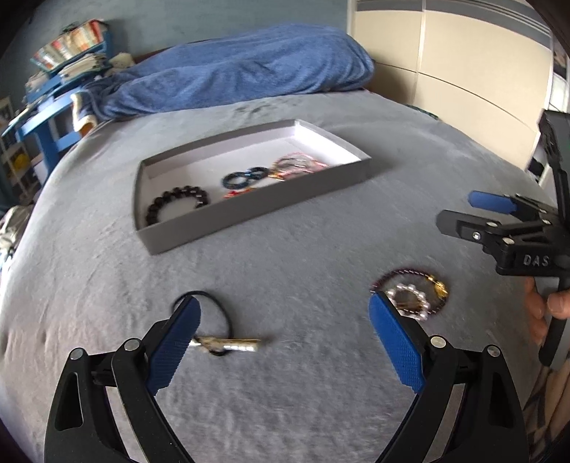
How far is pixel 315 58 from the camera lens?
0.765 meters

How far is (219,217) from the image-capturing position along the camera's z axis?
215 millimetres

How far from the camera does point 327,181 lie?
0.259 metres

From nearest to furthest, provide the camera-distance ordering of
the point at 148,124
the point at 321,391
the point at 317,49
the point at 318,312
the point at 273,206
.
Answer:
the point at 321,391 < the point at 318,312 < the point at 273,206 < the point at 148,124 < the point at 317,49

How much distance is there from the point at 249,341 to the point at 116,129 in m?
0.879

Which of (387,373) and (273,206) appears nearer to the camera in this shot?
(387,373)

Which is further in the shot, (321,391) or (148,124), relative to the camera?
(148,124)

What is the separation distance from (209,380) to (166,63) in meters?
1.275

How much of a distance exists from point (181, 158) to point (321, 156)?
227 mm

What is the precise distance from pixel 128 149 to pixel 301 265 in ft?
1.702

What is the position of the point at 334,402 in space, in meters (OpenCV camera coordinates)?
(0.032, 0.109, 0.111)

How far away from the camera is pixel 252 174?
29.3 centimetres

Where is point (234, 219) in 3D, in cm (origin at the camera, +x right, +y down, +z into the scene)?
(-5.1, -1.2, 22.6)

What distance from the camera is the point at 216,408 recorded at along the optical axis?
10.8 centimetres

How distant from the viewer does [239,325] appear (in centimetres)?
15.5

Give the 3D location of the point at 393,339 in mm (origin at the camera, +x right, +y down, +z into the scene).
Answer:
(46, 45, 79)

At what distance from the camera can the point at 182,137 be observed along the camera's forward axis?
44.6cm

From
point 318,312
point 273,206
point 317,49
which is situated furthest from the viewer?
point 317,49

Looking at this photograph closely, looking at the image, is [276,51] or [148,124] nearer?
[148,124]

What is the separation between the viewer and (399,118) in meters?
0.592

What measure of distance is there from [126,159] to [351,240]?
0.480m

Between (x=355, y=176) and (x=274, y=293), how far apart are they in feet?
0.620

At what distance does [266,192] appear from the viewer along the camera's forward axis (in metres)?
0.223
